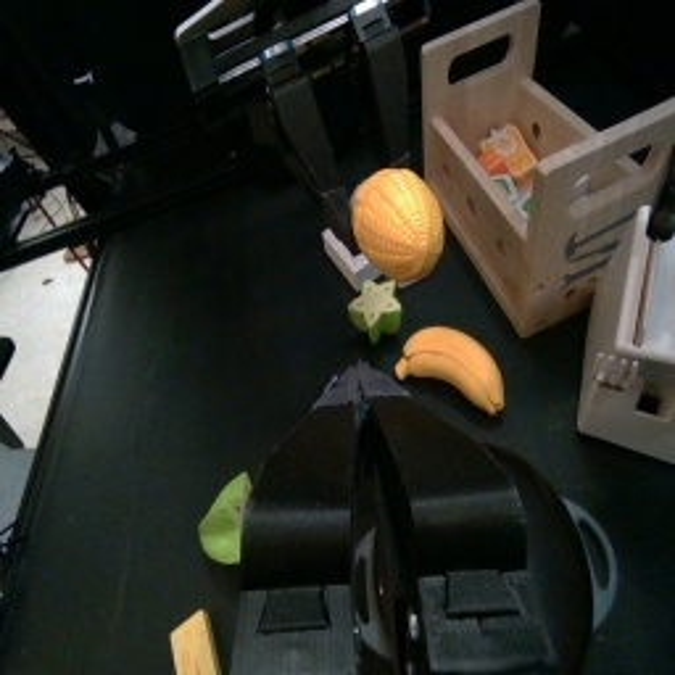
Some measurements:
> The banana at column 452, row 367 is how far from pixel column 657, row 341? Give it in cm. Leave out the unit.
14.4
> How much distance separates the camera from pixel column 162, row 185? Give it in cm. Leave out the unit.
64.0
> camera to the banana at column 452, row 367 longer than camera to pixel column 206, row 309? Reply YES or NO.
NO
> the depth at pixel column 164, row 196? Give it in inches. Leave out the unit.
24.1
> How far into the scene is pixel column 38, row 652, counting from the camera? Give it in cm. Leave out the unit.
30.5
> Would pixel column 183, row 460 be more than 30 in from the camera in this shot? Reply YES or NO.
NO
